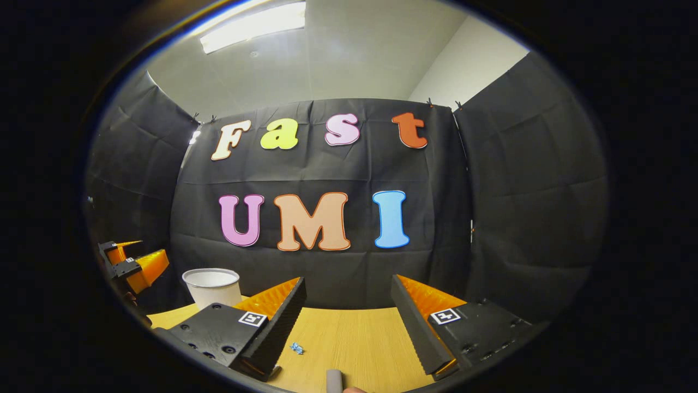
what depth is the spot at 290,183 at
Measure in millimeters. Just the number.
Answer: 760
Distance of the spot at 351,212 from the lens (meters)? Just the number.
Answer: 0.751
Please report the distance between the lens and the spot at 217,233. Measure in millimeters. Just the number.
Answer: 696
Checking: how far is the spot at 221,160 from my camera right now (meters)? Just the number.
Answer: 0.764
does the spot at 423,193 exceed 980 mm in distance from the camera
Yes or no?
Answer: no
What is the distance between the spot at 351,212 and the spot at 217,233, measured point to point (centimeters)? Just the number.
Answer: 70.4
